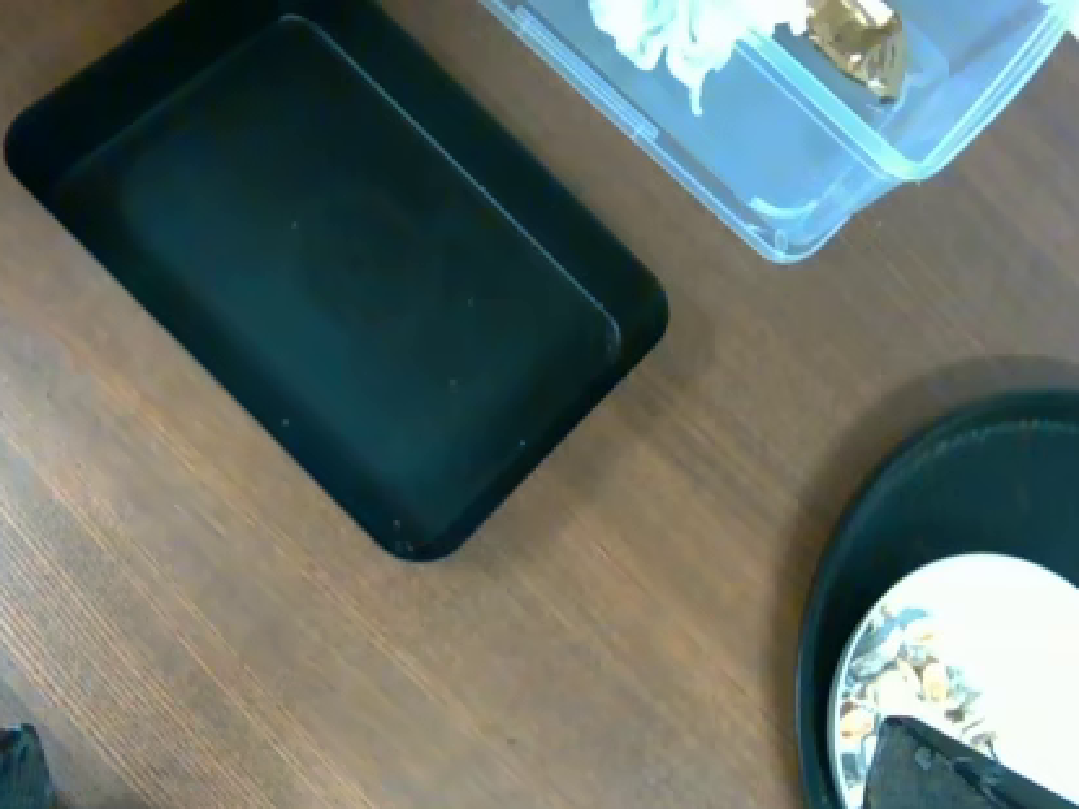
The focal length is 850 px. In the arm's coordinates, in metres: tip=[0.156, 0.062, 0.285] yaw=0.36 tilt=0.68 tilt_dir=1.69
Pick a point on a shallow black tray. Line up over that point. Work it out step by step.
Shallow black tray: at (336, 287)
Where the gripper would land: (339, 676)
Error right in the picture ≈ -0.009 m
Error up in the picture ≈ 0.185 m
Picture right, in the arm's axes = (cos(yaw), sin(yaw)) = (cos(0.36), sin(0.36)) = (0.936, 0.352)
Picture up, in the arm's axes = (-sin(yaw), cos(yaw)) = (-0.352, 0.936)
Move = error right * picture right + error up * picture up = -0.009 * (0.936, 0.352) + 0.185 * (-0.352, 0.936) = (-0.074, 0.170) m
Target = tip + move = (0.156, 0.062) + (-0.074, 0.170) = (0.082, 0.232) m
Distance to move = sqrt((-0.074)^2 + 0.170^2) = 0.185 m
Lined up already (within 0.02 m)? 0.185 >= 0.02, so no
